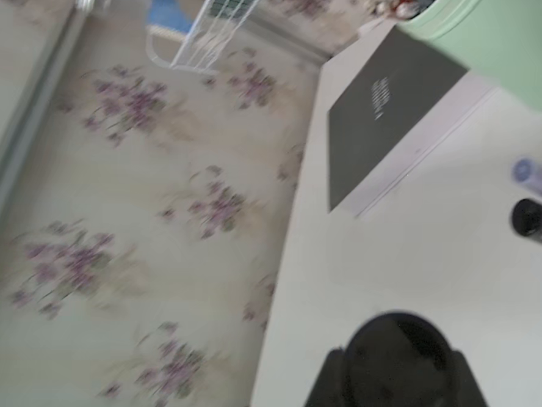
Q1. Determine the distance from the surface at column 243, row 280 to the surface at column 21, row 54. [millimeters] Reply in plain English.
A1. Straight-line distance, the surface at column 243, row 280 to the surface at column 21, row 54: 451 mm.

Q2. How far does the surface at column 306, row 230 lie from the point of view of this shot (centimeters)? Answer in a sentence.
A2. From the viewpoint of this photo, the surface at column 306, row 230 is 67.8 cm away.

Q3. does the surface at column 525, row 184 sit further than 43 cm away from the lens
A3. no

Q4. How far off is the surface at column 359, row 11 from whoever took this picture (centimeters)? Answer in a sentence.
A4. From the lens, the surface at column 359, row 11 is about 67.4 cm away.

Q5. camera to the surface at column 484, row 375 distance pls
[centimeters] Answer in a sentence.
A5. From the viewpoint of this photo, the surface at column 484, row 375 is 31.0 cm away.

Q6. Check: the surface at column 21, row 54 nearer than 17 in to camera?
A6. no

